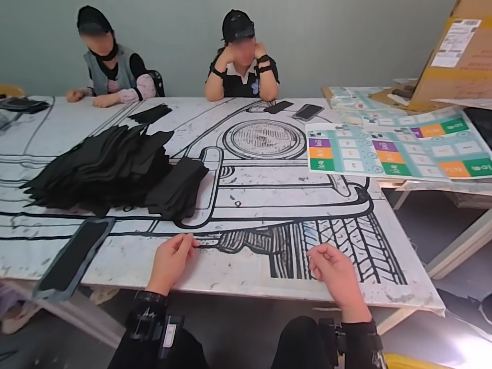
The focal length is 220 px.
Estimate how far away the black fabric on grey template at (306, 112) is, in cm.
118.0
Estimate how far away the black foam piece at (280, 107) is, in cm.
126.6
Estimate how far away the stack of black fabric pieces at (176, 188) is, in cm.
66.5
